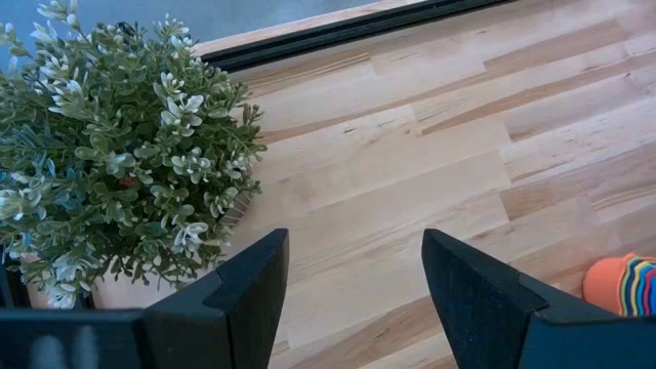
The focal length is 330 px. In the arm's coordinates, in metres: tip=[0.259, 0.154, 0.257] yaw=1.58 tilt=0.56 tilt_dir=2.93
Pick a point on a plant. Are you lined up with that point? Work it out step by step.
Plant: at (113, 163)
Spot straight below the gripper: (308, 250)
Offset right in the picture: about -0.106 m
Offset up in the picture: about 0.039 m
Picture right, in the arm's axes = (cos(yaw), sin(yaw)) = (cos(1.58), sin(1.58)) = (-0.009, 1.000)
Picture up, in the arm's axes = (-sin(yaw), cos(yaw)) = (-1.000, -0.009)
Move = offset right * picture right + offset up * picture up = -0.106 * (-0.009, 1.000) + 0.039 * (-1.000, -0.009) = (-0.038, -0.106) m
Goal = tip + move = (0.259, 0.154) + (-0.038, -0.106) = (0.221, 0.048) m
Length of the move = sqrt((-0.038)^2 + (-0.106)^2) = 0.113 m
Lined up (within 0.02 m)? 0.113 >= 0.02, so no
